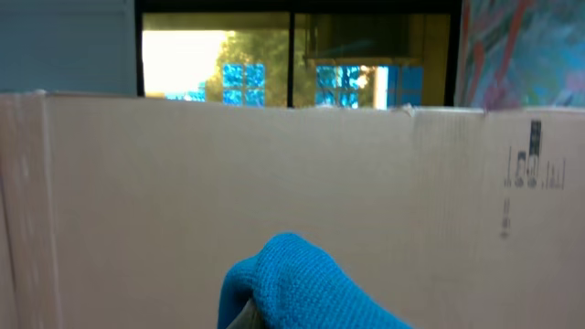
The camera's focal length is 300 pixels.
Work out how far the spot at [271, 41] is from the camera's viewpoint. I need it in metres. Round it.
2.3 metres
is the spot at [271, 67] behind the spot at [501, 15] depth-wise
Yes
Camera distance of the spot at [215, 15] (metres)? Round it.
2.3 metres
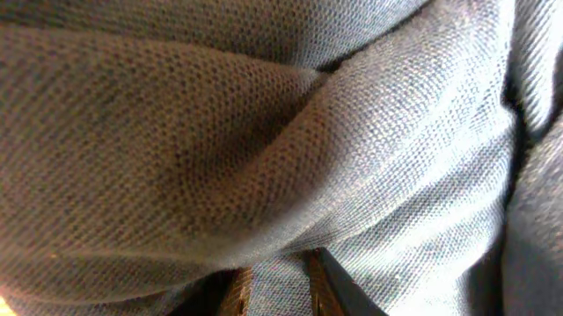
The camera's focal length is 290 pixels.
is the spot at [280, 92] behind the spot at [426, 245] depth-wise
No
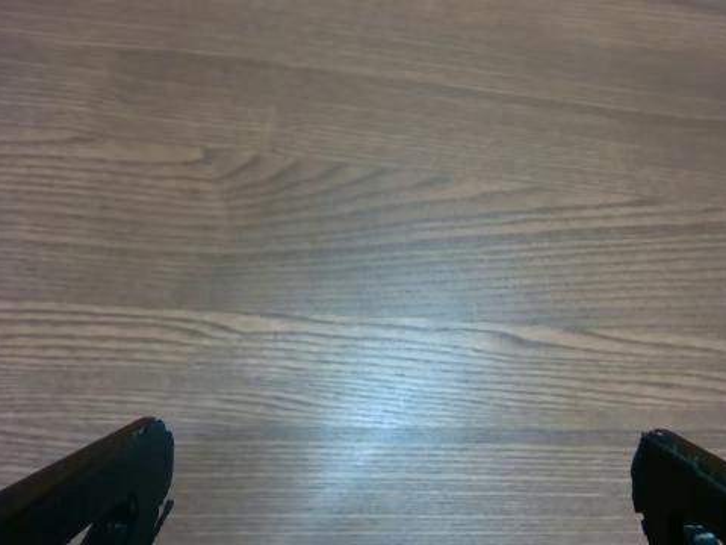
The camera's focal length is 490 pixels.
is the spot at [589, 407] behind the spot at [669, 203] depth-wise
No
